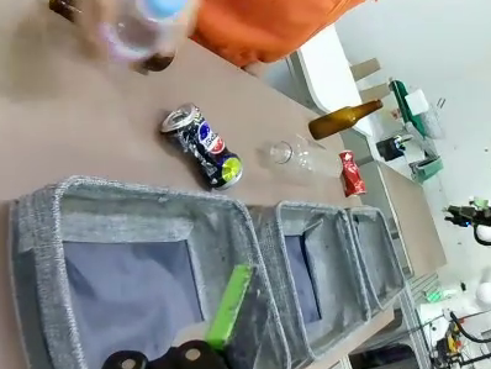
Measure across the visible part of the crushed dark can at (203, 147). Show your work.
Physical size ≈ 13.4 cm
Endpoints: (171, 112), (236, 183)
Size in the image = √((236 − 171)² + (183 − 112)²) = 96 px
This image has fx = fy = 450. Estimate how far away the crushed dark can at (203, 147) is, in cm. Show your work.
Distance = focal length × physical size ÷ size in the image = 450 × 13.4 ÷ 96 = 62.8 cm
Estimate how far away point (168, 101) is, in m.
0.621
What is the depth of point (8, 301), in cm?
29.4
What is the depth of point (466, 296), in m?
2.001
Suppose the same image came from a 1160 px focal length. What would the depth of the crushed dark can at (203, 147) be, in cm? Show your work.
Distance = focal length × physical size ÷ size in the image = 1160 × 13.4 ÷ 96 = 161.9 cm
